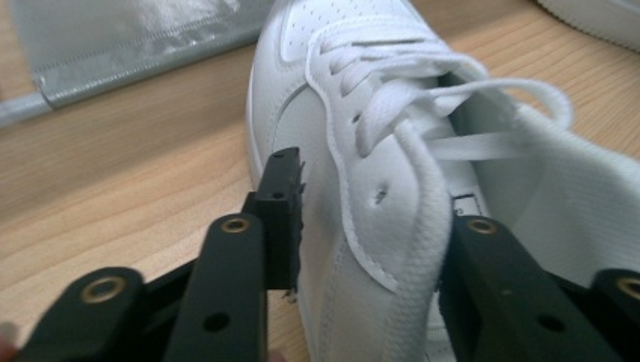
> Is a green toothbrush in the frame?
no
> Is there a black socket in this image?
no
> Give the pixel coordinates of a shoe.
[355, 113]
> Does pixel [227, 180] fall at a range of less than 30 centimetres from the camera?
yes
